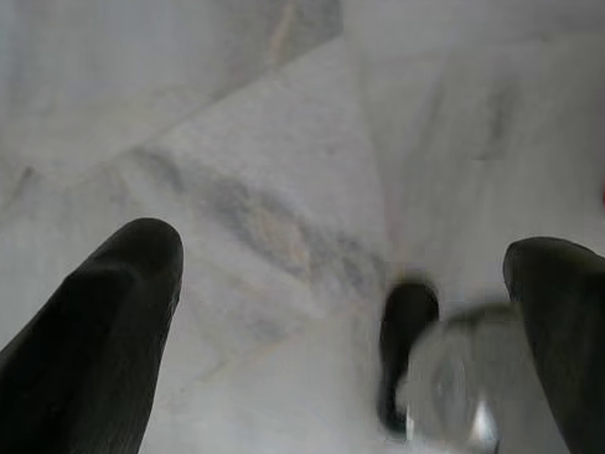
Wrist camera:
Query: What's the z-distance of the point at (579,290) from the camera?
[A] 5.6in [B] 3.0in
Result: [B] 3.0in
Query: I want to know how far the point at (191,175) is from the camera.
[A] 3.9in [B] 7.4in [C] 13.9in [D] 26.2in
Result: [D] 26.2in
Query: So how far away from us is the point at (277,112) in this picture?
[A] 25.7in [B] 14.7in
Result: [A] 25.7in
Query: how far away is the point at (348,1) from the point at (399,29)
[A] 1.6in [B] 3.0in
Result: [B] 3.0in
Query: How far is the point at (237,204) to the point at (191,175)?
[A] 1.6in [B] 2.9in [C] 0.9in [D] 5.0in
Result: [B] 2.9in
